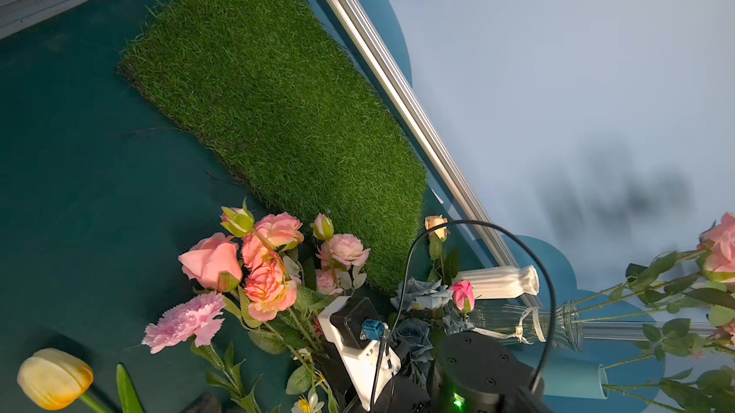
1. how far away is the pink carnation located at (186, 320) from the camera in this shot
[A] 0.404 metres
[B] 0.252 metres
[B] 0.252 metres
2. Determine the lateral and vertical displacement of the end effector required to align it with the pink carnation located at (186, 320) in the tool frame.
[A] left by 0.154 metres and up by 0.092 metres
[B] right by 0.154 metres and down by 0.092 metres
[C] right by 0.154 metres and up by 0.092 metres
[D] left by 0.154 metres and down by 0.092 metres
[D] left by 0.154 metres and down by 0.092 metres
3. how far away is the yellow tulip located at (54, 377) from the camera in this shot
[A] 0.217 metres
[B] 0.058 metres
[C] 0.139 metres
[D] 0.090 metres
[A] 0.217 metres
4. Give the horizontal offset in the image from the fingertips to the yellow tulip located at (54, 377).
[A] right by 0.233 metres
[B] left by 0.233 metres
[B] left by 0.233 metres
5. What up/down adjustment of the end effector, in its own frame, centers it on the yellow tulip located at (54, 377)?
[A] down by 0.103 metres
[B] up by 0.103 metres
[A] down by 0.103 metres
